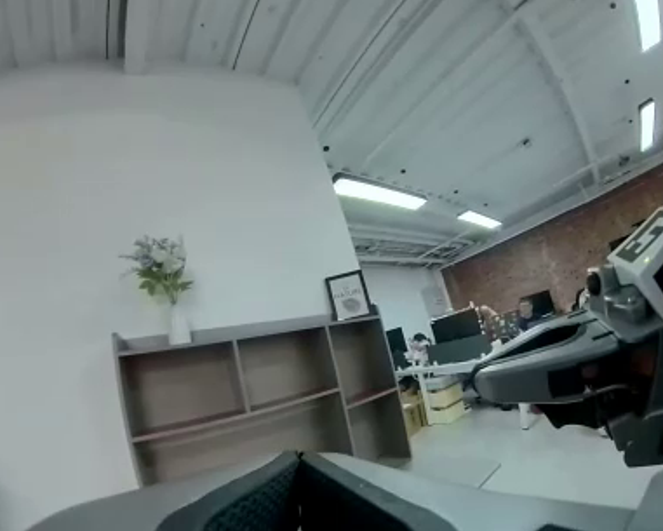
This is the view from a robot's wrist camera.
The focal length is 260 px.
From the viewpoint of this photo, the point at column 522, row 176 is 147.6 inches away.
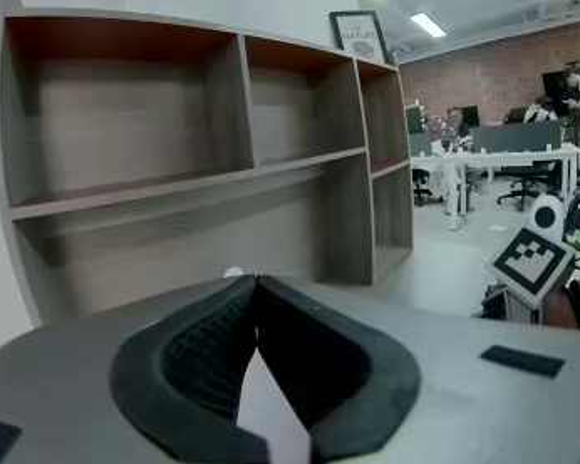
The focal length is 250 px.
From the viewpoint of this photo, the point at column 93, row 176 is 12.3 inches away.
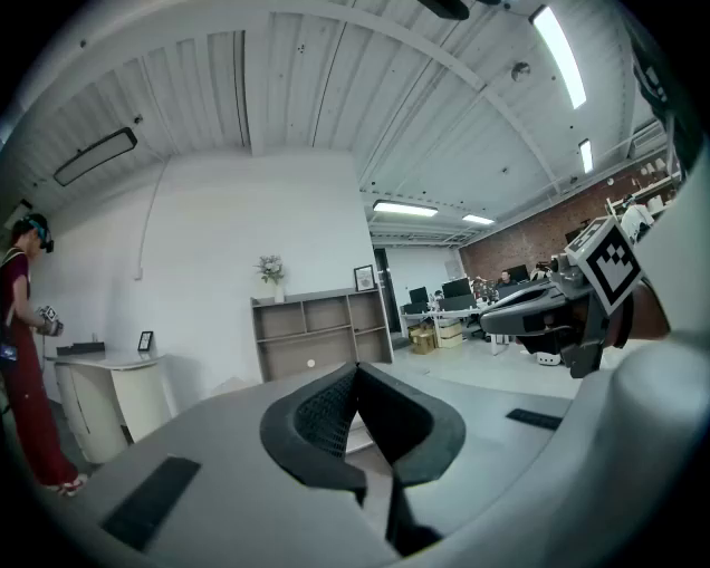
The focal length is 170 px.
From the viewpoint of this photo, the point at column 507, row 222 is 154.7 inches away.
